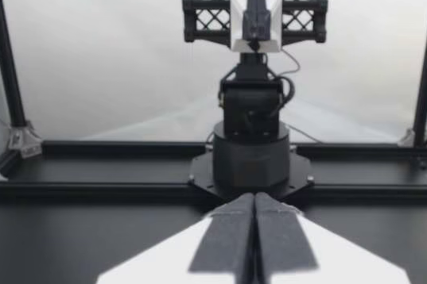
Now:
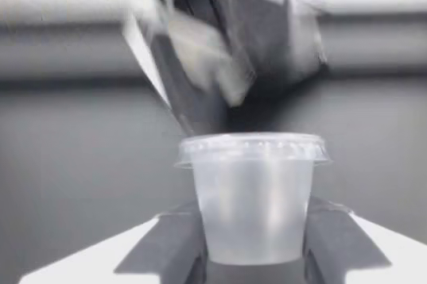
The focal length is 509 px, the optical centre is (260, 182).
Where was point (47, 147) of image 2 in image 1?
[116, 238]
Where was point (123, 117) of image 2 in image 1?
[168, 217]
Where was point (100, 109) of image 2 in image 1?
[151, 211]
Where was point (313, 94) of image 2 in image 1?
[304, 206]
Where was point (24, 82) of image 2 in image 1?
[93, 187]
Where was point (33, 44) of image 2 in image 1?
[97, 157]
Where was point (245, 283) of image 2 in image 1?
out of view
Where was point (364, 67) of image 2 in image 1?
[342, 187]
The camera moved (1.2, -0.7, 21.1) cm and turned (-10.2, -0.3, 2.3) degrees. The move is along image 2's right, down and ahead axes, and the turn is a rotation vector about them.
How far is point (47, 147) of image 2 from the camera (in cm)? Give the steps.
In image 1: (116, 238)
Lens distortion: small
Corrected for the turn = (116, 238) rotated by (10.2, 0.3, -2.3) degrees = (120, 153)
Parallax in x = 120 - 47 = 73 px
Pixels from centre = 120 - 260 = -140 px
Depth = (focal length · move right - pixels from centre · move ahead) / parallax = (509 · 1.2 - (-140) · 21.1) / 73 = (610.8 - (-2954)) / 73 = 3564.8 / 73 = 48.8 cm
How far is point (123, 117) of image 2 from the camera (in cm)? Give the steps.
In image 1: (168, 217)
Lens distortion: small
Corrected for the turn = (168, 217) rotated by (10.2, 0.3, -2.3) degrees = (170, 130)
Parallax in x = 170 - 123 = 47 px
Pixels from centre = 170 - 260 = -90 px
Depth = (focal length · move right - pixels from centre · move ahead) / parallax = (509 · 1.2 - (-90) · 21.1) / 47 = (610.8 - (-1899)) / 47 = 2509.8 / 47 = 53.4 cm
